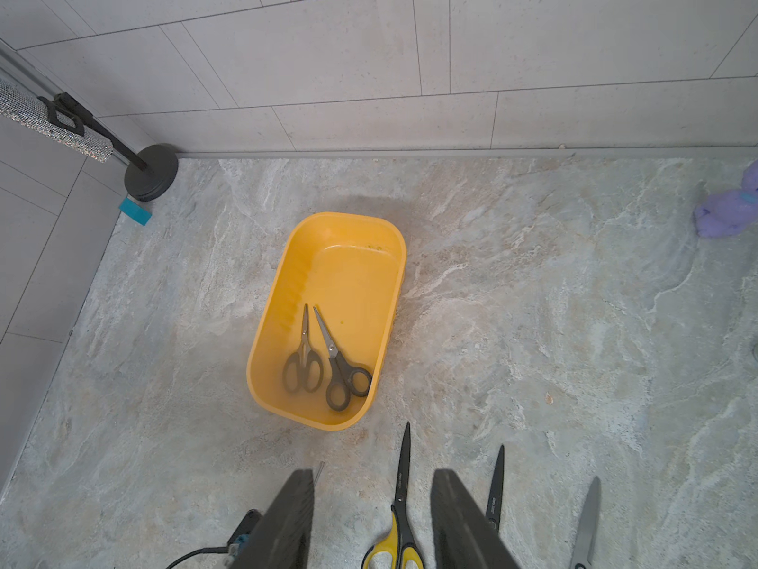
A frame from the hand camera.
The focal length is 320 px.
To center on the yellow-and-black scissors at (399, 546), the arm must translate right.
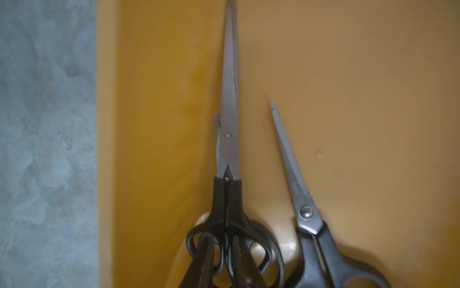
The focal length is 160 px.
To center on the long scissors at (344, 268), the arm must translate right.
